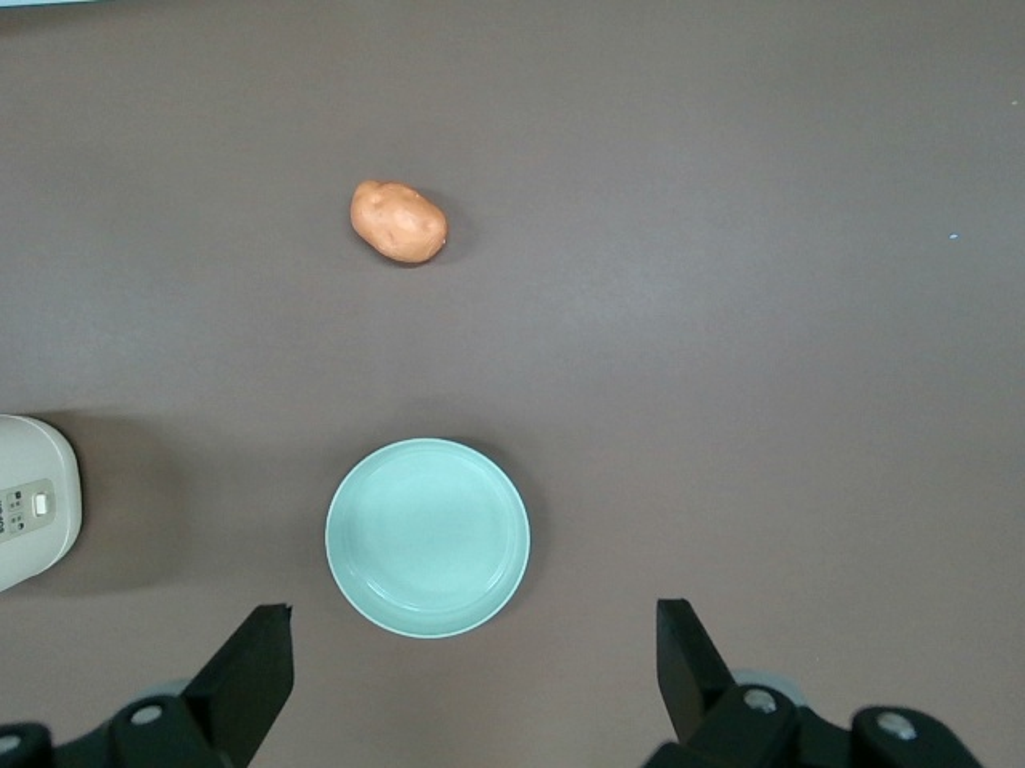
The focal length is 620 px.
(1) Determine whether the pale green plate is narrower than 420 mm.
Solution: yes
(2) what depth is the pale green plate at
I need it in mm. No need to be exact.
Solution: 618 mm
